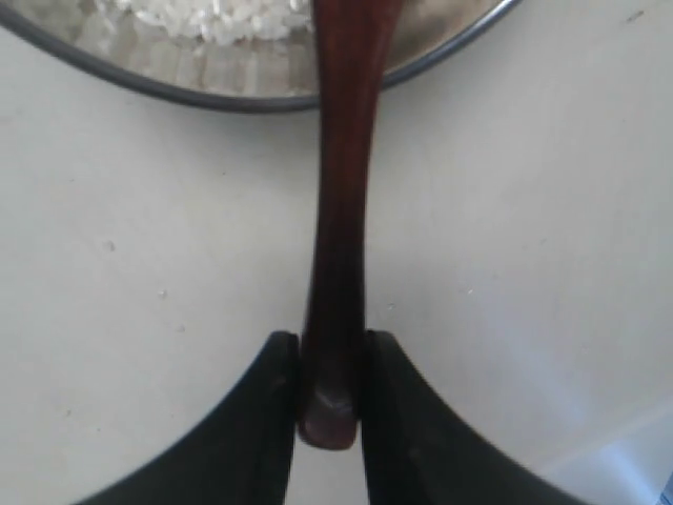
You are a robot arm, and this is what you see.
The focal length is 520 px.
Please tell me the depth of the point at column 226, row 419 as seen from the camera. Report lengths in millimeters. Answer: The point at column 226, row 419 has a depth from the camera of 80 mm.
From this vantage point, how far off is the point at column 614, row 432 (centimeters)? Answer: From the lens, the point at column 614, row 432 is about 52.5 cm away.
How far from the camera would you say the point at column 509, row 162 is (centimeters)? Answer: Looking through the camera, the point at column 509, row 162 is about 23.8 cm away.
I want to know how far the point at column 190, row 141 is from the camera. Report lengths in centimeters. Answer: The point at column 190, row 141 lies at roughly 17.9 cm from the camera.
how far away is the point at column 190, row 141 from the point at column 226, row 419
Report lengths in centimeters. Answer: Taking depth into account, the point at column 226, row 419 and the point at column 190, row 141 are 12.1 cm apart.
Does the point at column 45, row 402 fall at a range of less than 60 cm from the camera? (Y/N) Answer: Y
